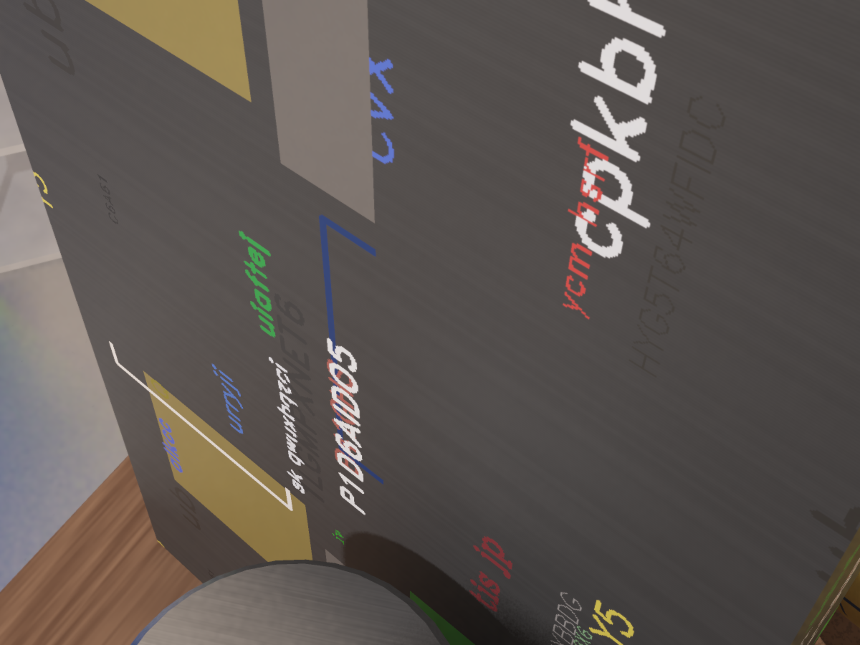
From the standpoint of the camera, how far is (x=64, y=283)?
56.30 inches

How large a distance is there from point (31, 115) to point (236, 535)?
0.421 ft

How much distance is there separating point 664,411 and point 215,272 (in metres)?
0.103

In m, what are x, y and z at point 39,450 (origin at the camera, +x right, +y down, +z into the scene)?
(-0.452, 0.148, 1.251)

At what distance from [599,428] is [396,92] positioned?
5.3 cm

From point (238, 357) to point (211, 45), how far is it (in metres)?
0.079

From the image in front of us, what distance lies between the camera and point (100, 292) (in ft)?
0.856

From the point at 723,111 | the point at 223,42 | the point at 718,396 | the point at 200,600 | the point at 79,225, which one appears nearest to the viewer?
the point at 723,111

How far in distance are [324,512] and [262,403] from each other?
30mm

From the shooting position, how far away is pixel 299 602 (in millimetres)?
197

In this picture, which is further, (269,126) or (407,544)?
(407,544)

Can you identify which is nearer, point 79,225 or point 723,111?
point 723,111

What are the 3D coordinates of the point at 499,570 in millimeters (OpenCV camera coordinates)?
(13, 45, 196)

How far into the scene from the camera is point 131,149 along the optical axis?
0.202 metres

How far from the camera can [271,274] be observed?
192 mm

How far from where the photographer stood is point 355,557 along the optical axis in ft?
0.799

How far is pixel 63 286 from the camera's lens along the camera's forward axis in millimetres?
1427

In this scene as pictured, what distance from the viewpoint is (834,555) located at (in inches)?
5.12

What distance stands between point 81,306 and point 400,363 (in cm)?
13.2

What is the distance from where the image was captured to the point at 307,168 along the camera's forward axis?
6.42 inches

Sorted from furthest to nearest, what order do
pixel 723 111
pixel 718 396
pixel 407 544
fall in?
1. pixel 407 544
2. pixel 718 396
3. pixel 723 111

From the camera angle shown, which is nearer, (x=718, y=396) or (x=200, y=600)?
(x=718, y=396)

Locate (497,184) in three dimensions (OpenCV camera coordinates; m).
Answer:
(0.008, -0.017, 0.134)
